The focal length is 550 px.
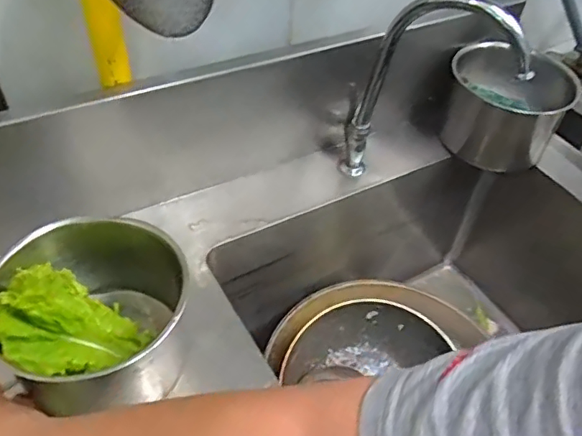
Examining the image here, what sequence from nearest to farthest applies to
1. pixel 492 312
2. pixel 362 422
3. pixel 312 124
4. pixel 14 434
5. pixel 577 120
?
pixel 362 422, pixel 14 434, pixel 312 124, pixel 492 312, pixel 577 120

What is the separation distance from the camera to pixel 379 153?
832 mm

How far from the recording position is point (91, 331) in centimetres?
50.1

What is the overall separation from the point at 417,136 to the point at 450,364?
0.61m

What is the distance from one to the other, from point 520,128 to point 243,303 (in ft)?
1.49

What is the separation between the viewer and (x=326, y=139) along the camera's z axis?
0.82 meters

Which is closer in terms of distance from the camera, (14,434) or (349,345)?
(14,434)

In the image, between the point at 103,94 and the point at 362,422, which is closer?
the point at 362,422

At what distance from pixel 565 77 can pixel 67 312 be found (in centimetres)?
74.0

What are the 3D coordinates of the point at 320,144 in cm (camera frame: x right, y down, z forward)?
(4.4, -11.2, 82.9)

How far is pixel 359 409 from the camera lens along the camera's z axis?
29.4 cm

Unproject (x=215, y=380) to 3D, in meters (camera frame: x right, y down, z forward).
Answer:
(-0.083, 0.179, 0.601)

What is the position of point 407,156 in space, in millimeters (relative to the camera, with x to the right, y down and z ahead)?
(180, -96, 849)

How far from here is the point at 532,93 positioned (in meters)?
0.86

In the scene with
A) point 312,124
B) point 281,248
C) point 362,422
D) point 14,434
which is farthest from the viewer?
point 281,248

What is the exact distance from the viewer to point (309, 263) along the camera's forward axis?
910 millimetres

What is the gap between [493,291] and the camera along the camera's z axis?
39.84 inches

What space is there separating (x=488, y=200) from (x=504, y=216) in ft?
0.15

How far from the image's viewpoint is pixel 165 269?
0.56 m

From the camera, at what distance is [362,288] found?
2.901ft

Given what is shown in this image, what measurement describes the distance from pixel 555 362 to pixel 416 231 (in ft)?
2.67

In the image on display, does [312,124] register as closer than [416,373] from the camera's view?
No

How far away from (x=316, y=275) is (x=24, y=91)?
51.1cm
